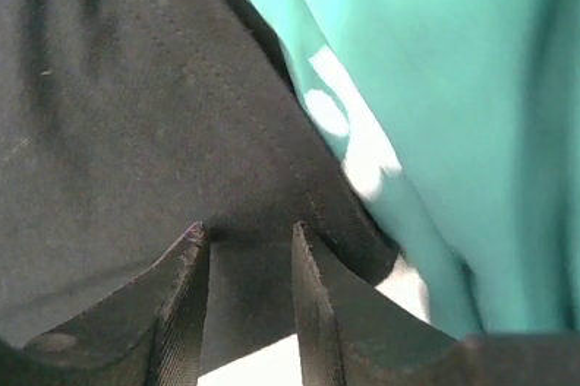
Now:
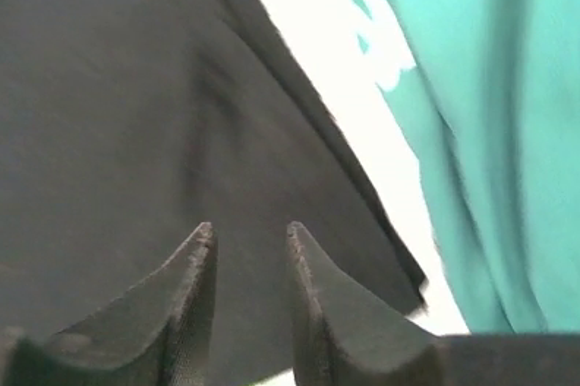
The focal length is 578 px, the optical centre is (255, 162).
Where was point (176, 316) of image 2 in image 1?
on the gripper
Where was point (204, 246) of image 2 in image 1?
on the gripper
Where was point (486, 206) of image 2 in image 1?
hidden
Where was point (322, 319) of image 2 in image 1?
on the gripper
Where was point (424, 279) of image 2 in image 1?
out of view
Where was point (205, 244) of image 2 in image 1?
on the gripper
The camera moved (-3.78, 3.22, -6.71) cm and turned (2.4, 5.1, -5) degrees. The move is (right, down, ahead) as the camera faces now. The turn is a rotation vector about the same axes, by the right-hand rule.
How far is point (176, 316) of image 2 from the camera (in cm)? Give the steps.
Match in image 1: it moves with the camera, so can't triangulate
Estimated depth ~ 8.7 cm
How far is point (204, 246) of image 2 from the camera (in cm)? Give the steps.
Match in image 1: it moves with the camera, so can't triangulate
Estimated depth ~ 12.6 cm
